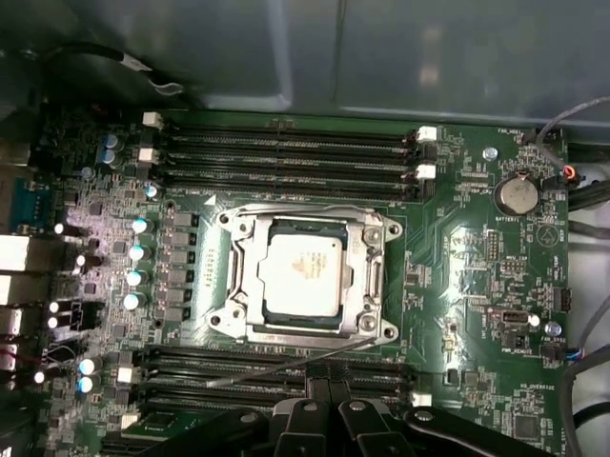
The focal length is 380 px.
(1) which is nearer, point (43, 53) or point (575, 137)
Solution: point (43, 53)
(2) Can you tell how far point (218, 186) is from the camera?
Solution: about 0.213m
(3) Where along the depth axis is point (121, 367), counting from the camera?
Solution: about 0.187m
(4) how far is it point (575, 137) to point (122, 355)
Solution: about 0.279m
